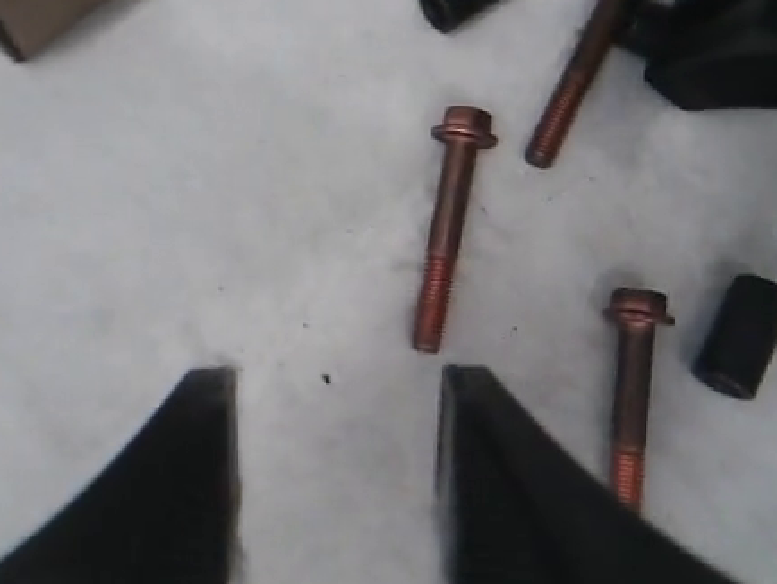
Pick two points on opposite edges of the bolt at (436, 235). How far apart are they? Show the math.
Real size ≈ 7.1 cm
Edges: (413, 321), (472, 107)
Size in pixels = sqrt((472 - 413)^2 + (321 - 107)^2) = 222 px
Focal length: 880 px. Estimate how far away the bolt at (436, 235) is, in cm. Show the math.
Distance from the camera = focal length * real size / size in pixels = 880 * 7.1 / 222 = 28.1 cm
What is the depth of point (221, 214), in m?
0.282
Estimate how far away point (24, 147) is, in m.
0.280
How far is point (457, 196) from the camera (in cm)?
28.3
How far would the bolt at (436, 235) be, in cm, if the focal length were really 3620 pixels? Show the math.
Distance from the camera = focal length * real size / size in pixels = 3620 * 7.1 / 222 = 115.8 cm
